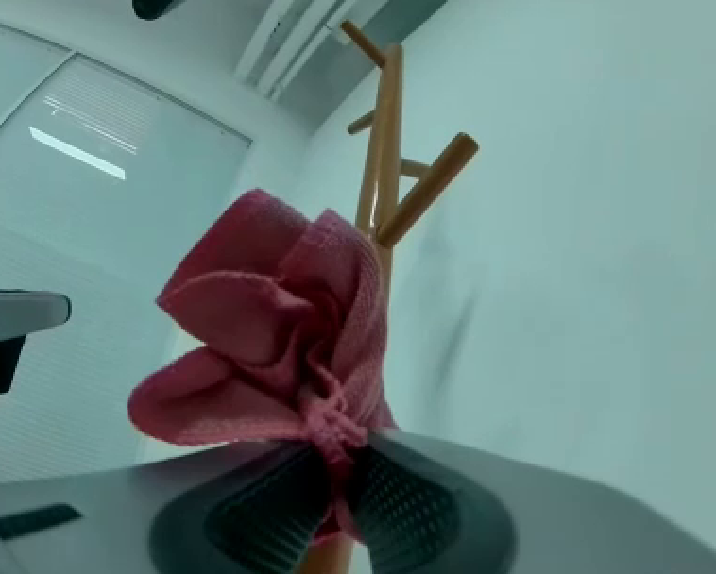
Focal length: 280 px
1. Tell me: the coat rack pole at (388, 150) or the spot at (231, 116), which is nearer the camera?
Should be the coat rack pole at (388, 150).
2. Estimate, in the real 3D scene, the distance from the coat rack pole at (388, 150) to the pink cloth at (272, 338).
Roughly 21.1 cm.
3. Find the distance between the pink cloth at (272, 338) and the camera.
Depth: 9.7 cm.
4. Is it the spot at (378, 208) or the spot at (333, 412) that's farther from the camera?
The spot at (378, 208) lies farther out.
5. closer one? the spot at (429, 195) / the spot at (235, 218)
The closer one is the spot at (235, 218).
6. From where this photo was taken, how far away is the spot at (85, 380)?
It's 66.5 cm away.
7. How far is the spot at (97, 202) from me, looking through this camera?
I'd estimate 77.9 cm.
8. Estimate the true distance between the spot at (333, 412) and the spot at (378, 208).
Around 15.5 cm, point to point.
